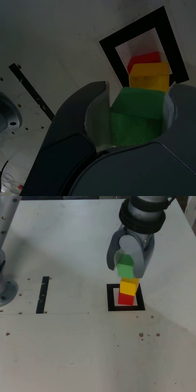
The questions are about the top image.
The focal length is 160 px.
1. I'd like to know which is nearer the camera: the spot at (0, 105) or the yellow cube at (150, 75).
yellow cube at (150, 75)
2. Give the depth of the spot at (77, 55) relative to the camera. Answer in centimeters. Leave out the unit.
26.1
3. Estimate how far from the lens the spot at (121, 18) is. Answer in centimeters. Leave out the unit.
21.2
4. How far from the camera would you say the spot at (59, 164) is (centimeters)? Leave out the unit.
6.4
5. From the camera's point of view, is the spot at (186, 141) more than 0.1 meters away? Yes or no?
no
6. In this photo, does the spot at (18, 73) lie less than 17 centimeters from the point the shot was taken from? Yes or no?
no
